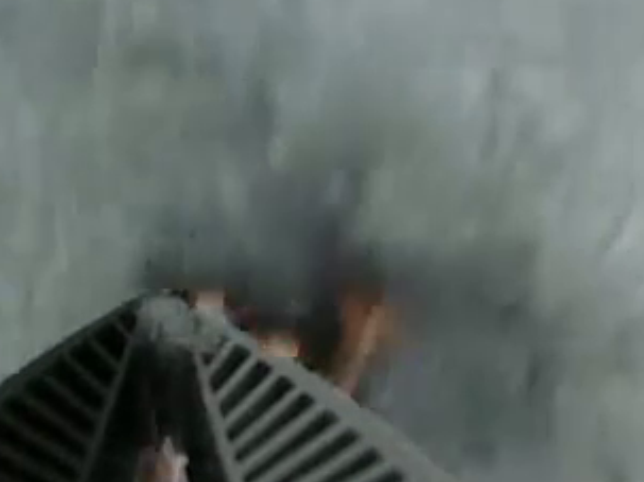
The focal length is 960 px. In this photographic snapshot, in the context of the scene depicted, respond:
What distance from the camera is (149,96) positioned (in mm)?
219

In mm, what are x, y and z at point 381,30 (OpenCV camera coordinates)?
(14, -51, 231)

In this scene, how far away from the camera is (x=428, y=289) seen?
0.233 metres

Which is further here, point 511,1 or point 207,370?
point 511,1

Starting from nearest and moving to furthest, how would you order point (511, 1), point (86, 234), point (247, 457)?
point (247, 457) < point (86, 234) < point (511, 1)

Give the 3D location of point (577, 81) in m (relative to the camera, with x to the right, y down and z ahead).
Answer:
(0.062, -0.039, 0.241)

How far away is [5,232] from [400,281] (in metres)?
0.093

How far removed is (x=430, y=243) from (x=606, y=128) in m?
0.053

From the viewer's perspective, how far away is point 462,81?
0.770 feet

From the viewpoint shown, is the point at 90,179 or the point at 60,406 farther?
the point at 90,179

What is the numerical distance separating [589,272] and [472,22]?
67 mm

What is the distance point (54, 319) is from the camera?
0.214m

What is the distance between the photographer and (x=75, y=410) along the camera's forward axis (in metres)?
0.107

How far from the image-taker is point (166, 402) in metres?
0.123

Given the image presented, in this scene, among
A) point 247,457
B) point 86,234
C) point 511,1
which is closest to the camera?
point 247,457

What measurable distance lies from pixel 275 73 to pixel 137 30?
3.4 centimetres

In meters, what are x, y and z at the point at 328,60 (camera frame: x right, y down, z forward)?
(0.002, -0.043, 0.228)

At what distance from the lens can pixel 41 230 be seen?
21.4 centimetres

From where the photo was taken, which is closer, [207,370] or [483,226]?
[207,370]

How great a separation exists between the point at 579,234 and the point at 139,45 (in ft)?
0.377

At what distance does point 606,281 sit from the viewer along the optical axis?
24.1 cm

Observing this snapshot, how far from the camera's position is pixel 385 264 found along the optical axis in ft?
0.755

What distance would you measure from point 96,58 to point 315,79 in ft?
0.171
